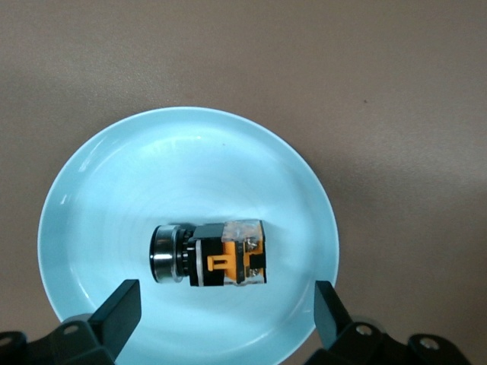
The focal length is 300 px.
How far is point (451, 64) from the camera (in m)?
0.186
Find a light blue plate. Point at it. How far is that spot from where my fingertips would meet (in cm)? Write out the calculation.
Where the fingertips would meet: at (227, 297), depth ≈ 16.4 cm
Light blue plate: at (195, 165), depth ≈ 18.7 cm
Ahead = object depth − fingertip depth = 18.7 − 16.4 = 2.3 cm
Right of the fingertips ≈ -2.2 cm
Down from the fingertips ≈ -7.5 cm
Distance = √(ahead² + right² + down²) = √(2.3² + (-2.2)² + (-7.5)²) = 8.1 cm
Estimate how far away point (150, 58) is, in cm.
18.0
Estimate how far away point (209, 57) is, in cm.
18.1
